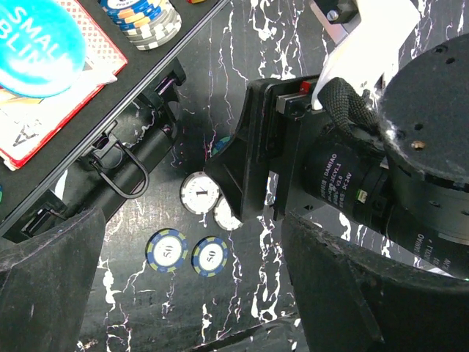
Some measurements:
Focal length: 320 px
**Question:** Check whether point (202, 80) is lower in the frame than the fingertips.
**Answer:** No.

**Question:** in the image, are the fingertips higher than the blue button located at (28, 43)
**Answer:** No.

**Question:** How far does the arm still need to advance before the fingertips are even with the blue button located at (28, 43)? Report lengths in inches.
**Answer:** Estimated 2.5 inches.

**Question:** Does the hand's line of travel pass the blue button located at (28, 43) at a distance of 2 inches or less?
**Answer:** No

